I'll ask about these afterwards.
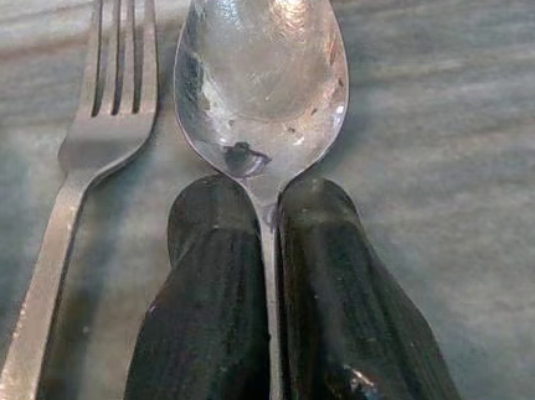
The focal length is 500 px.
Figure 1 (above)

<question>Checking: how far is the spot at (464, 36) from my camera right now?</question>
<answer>13.4 cm</answer>
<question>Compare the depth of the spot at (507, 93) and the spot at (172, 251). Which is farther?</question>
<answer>the spot at (507, 93)</answer>
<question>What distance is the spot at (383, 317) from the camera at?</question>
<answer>6.4 cm</answer>
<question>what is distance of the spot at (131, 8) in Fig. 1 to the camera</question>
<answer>14.8 cm</answer>
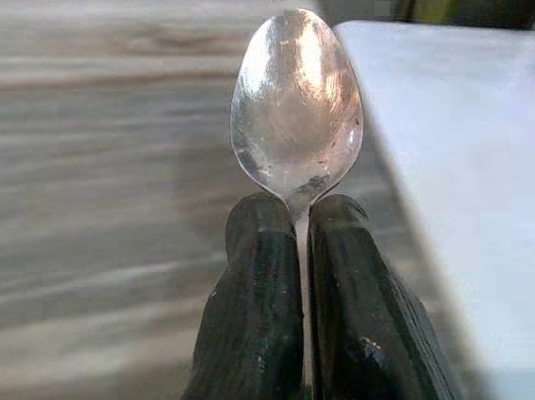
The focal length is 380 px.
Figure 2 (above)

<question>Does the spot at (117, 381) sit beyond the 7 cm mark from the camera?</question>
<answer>yep</answer>
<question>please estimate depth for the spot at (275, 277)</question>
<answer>6.5 cm</answer>
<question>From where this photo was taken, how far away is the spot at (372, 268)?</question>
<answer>6.6 cm</answer>
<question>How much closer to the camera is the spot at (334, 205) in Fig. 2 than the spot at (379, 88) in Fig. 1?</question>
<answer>3.9 cm</answer>
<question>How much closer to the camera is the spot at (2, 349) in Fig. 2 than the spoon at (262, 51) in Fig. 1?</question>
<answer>2.6 cm</answer>
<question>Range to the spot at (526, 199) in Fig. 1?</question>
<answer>10.7 cm</answer>
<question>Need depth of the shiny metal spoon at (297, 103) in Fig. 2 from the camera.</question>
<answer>11.7 cm</answer>
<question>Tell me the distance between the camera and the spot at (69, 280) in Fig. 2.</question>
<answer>11.4 cm</answer>
